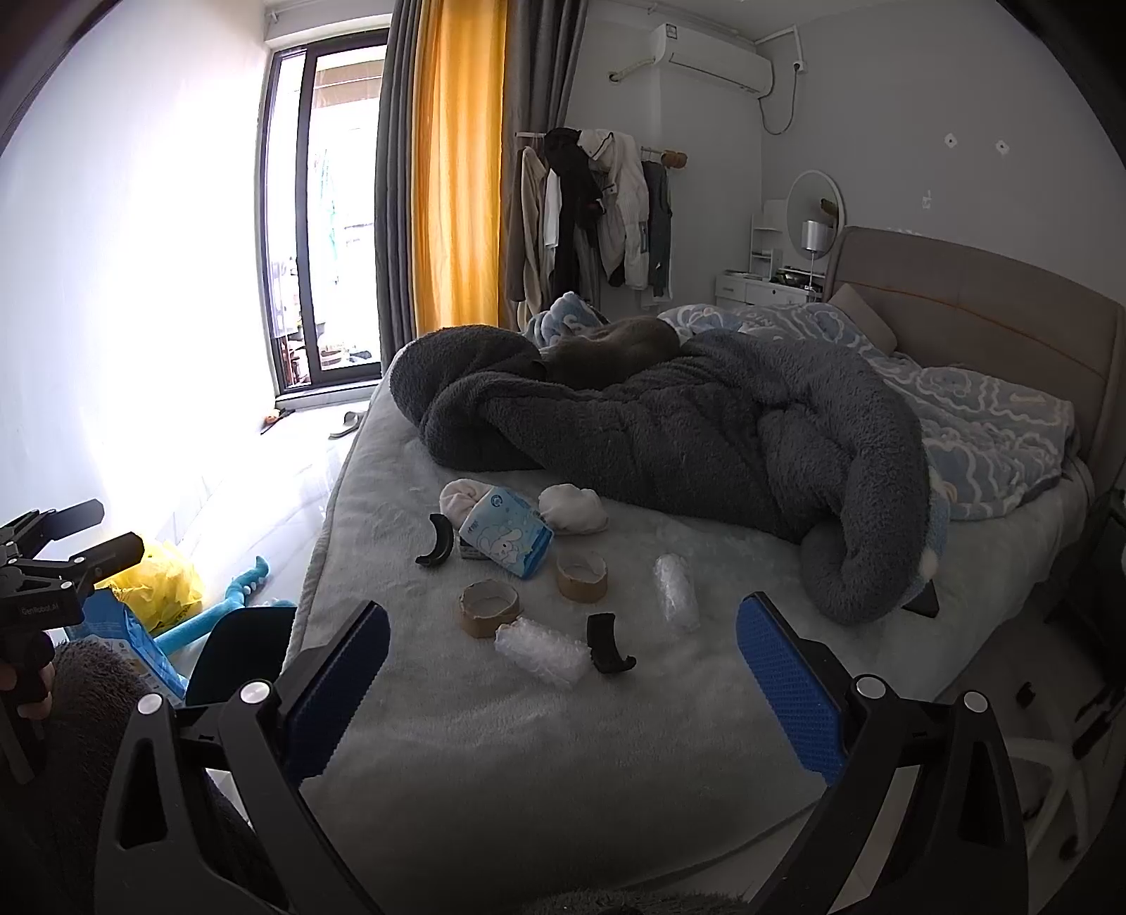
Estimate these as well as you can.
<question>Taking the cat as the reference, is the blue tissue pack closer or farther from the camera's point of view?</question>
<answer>closer</answer>
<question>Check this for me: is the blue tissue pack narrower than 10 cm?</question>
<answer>yes</answer>
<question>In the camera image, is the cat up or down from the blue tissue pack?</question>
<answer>up</answer>
